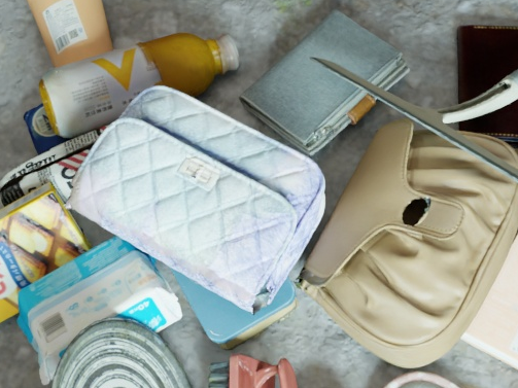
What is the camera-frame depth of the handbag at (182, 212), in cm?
78.7
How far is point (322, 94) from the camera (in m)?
0.871
